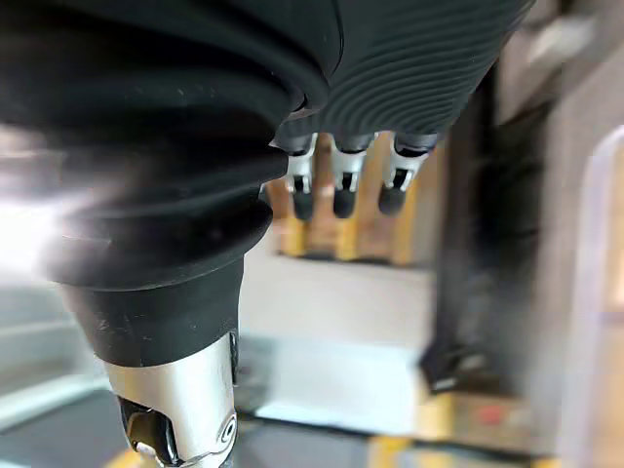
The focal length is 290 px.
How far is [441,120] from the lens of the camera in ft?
0.293

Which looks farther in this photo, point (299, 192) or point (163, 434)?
point (299, 192)

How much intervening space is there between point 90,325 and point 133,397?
1.06 inches

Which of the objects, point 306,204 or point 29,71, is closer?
point 29,71

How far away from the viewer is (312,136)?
0.450 ft

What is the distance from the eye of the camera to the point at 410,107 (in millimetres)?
79

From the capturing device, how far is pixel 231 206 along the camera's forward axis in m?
0.070

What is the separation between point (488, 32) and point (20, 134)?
0.080 meters

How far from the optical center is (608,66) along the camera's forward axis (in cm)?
85.3

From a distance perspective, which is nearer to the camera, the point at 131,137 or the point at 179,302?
the point at 131,137

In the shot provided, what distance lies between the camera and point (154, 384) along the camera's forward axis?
84 millimetres

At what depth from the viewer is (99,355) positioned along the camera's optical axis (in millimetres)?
80

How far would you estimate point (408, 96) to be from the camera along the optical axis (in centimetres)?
7.3

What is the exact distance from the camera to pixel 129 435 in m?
0.092

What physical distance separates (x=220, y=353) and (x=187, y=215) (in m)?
0.051

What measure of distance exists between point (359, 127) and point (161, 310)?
7.8 centimetres

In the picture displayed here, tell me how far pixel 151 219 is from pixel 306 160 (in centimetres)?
10.1

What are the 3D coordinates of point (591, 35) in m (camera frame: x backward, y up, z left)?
(-0.906, 0.680, -0.922)

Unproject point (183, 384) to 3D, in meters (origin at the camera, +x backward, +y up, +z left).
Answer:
(-0.087, -0.041, 0.036)

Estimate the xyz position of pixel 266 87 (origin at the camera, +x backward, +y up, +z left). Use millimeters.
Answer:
(-54, 29, 7)

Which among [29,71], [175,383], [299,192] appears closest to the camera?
[29,71]

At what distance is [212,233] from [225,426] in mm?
71

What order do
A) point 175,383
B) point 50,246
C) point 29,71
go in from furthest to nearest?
point 175,383, point 50,246, point 29,71
